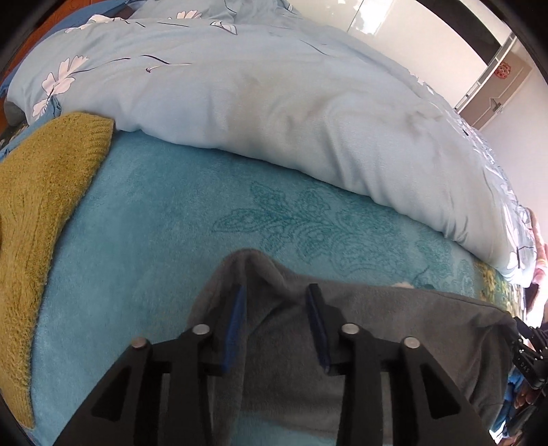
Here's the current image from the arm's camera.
<question>what's the real distance the grey fleece garment at <377, 326> to the bulky light-blue floral duvet at <274, 103>
(Unit: cm) Reply in plain English.</question>
<answer>21.4 cm or so.</answer>
<question>what's the real distance the spot at <441, 331> to the spot at <250, 278>
(Unit: cm) Reply in plain English.</question>
<answer>20.2 cm or so.</answer>
<question>what's the real distance the spot at <188, 334> to the spot at <348, 261>
(Unit: cm) Reply in plain English.</question>
<answer>14.9 cm or so.</answer>
<question>what's the real distance the spot at <362, 244> to the spot at <338, 277>
(Unit: cm) Reply in plain English.</question>
<answer>4.5 cm or so.</answer>
<question>How far does the camera sit from the bulky light-blue floral duvet at <274, 103> in cm? Reply in plain English.</question>
<answer>Depth: 17.2 cm.</answer>
<question>Depth check: which is nearer the camera, the spot at <188, 334> or the grey fleece garment at <377, 326>? Reply in plain English.</question>
<answer>I'd say the spot at <188, 334>.</answer>
<question>what is distance of the spot at <338, 277> to the camera
(Unit: cm) Reply in plain English.</question>
<answer>17.2 cm, roughly.</answer>
<question>From this vantage point, how far off is the spot at <362, 244> in cm? Reply in plain English.</question>
<answer>That's 19.1 cm.</answer>
